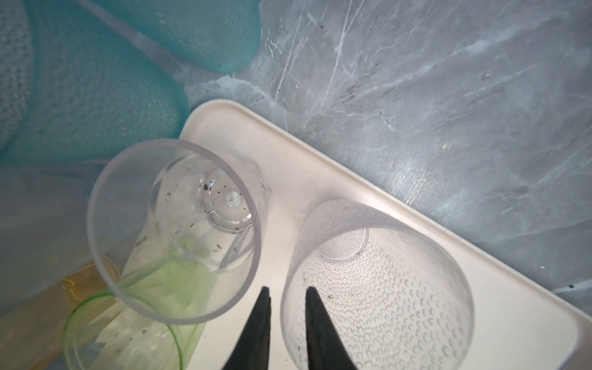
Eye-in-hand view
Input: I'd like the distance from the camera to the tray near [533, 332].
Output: Approximately 17.9 cm
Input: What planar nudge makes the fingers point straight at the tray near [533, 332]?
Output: Right 21.3 cm, then down 10.1 cm
